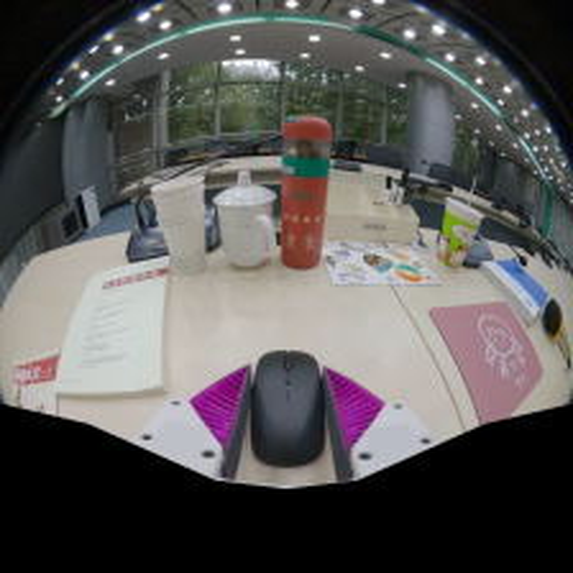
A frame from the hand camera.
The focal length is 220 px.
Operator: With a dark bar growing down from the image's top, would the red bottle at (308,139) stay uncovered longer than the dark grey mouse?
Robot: No
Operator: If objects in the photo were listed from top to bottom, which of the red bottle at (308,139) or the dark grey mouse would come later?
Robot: The dark grey mouse
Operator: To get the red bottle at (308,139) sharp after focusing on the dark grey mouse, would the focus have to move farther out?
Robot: Yes
